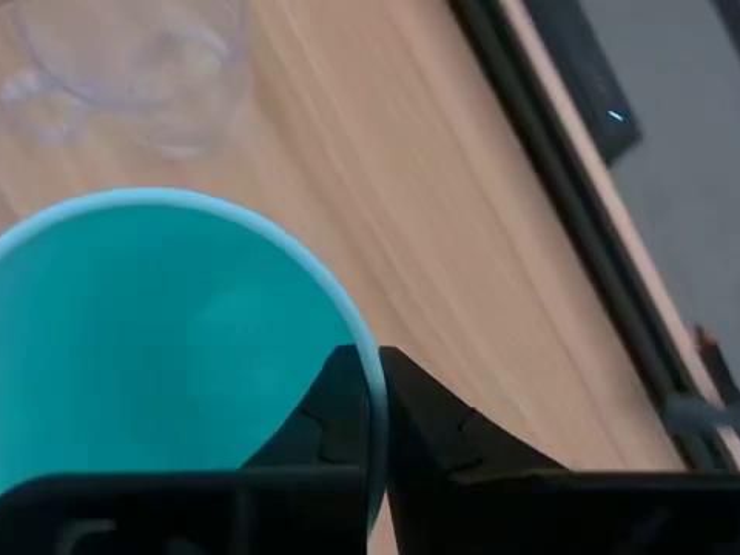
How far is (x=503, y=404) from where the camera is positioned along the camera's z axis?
1.017ft

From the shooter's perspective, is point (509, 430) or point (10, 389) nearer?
point (10, 389)

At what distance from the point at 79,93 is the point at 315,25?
0.13 metres

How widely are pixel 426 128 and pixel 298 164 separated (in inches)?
3.12

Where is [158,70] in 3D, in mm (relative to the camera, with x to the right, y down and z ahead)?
(-110, -108, 251)

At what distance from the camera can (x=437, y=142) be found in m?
0.30

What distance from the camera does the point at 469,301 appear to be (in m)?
0.30

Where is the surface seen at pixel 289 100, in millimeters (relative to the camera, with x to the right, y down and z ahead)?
(-44, -96, 268)

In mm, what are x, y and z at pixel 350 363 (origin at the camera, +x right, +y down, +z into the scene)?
(-4, 16, 96)

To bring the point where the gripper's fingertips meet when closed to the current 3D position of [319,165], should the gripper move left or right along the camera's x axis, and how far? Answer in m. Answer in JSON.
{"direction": "left", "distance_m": 0.030}

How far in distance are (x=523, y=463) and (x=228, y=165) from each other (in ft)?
0.76

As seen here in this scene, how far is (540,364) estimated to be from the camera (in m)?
0.32

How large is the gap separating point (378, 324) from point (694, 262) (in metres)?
1.13

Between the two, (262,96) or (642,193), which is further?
(642,193)

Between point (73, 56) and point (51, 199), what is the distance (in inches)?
2.94

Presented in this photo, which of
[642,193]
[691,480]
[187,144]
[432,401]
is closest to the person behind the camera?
[691,480]

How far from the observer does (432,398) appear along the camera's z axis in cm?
8.1

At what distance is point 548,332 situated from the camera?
316mm

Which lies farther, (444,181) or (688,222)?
(688,222)

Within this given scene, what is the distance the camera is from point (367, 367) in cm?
8.8

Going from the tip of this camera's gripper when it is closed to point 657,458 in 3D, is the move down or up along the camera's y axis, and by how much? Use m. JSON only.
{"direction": "down", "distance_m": 0.096}

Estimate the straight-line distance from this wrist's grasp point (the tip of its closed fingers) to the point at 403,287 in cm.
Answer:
18.6

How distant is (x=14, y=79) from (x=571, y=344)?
1.134ft

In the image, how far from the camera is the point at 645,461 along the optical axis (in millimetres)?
329

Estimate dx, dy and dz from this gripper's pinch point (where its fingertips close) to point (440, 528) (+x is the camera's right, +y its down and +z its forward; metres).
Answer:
(0.007, 0.013, -0.045)

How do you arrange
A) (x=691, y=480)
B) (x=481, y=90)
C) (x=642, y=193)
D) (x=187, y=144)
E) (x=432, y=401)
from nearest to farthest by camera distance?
(x=691, y=480), (x=432, y=401), (x=187, y=144), (x=481, y=90), (x=642, y=193)

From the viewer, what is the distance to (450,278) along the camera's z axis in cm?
30.1
